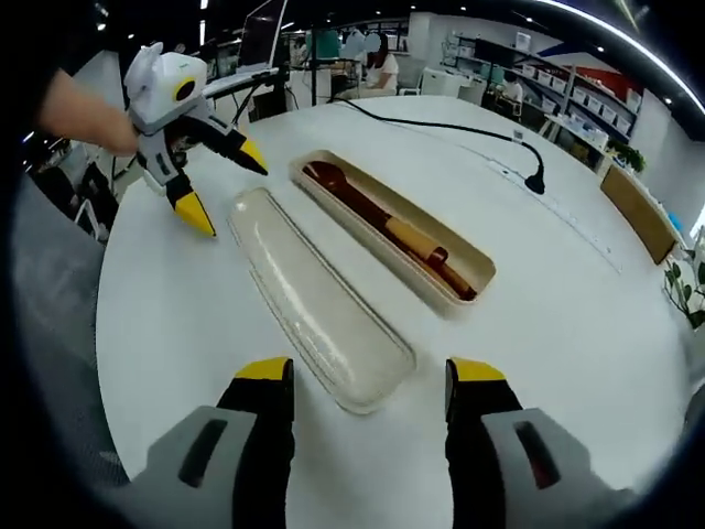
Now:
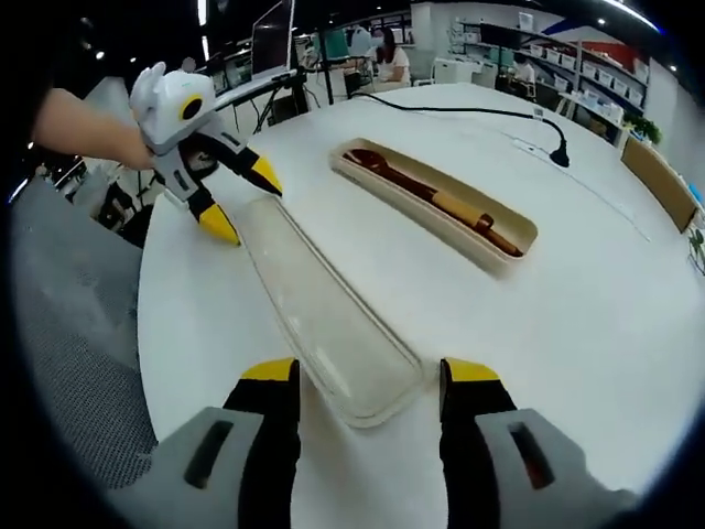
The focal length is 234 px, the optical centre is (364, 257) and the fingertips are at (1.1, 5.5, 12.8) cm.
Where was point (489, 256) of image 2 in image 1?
[437, 295]
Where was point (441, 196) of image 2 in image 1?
[395, 222]
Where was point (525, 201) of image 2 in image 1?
[491, 228]
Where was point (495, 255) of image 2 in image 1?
[442, 295]
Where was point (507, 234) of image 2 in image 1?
[462, 269]
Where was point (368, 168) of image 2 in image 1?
[324, 185]
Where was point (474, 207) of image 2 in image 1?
[430, 237]
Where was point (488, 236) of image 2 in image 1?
[441, 271]
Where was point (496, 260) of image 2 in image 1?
[443, 301]
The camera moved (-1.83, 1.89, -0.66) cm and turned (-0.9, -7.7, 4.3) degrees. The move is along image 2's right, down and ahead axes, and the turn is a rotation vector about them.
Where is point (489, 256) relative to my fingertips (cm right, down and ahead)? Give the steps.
Match in image 1: (437, 295)
Lens distortion: small
With the camera's turn undone = (437, 295) rotated by (0.9, 7.7, -4.3) degrees = (476, 286)
Parallax in y = 286 − 256 = 30 px
Pixels from centre = 286 − 257 = 29 px
Depth = (focal length × move down − pixels from centre × move ahead) / parallax = (234 × 1.89 − 29 × (-0.66)) / 30 = (442.26 − (-19.14)) / 30 = 461.4 / 30 = 15.4 cm
Right of the camera ≈ 9.2 cm
Down from the camera ≈ -0.1 cm
Offset = (right, down, depth) − fingertips = (9.2, -0.1, 15.4) − (1.1, 5.5, 12.8) = (8.1, -5.6, 2.6) cm
Between the fingers? no
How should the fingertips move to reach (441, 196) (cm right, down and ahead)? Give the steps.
Match in image 1: (395, 222)
Lens distortion: too large to triangulate
Depth ≈ 18.8 cm
Right of the camera ≈ 6.6 cm
Down from the camera ≈ -5.2 cm
Offset = (right, down, depth) − fingertips = (6.6, -5.2, 18.8) − (1.1, 5.5, 12.8) = (5.5, -10.7, 6.0) cm
Between the fingers? no
